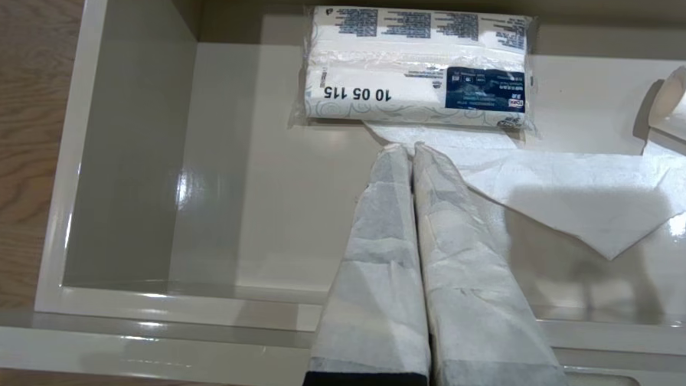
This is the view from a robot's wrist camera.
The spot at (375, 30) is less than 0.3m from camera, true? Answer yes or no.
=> No.
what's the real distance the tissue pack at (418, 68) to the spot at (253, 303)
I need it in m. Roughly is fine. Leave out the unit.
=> 0.24
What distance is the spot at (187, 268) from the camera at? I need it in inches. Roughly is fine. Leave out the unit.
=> 18
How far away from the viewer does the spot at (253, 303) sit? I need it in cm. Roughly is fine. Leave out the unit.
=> 30
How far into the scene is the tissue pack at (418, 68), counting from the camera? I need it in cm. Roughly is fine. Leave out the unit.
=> 42
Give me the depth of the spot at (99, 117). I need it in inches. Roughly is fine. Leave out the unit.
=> 13
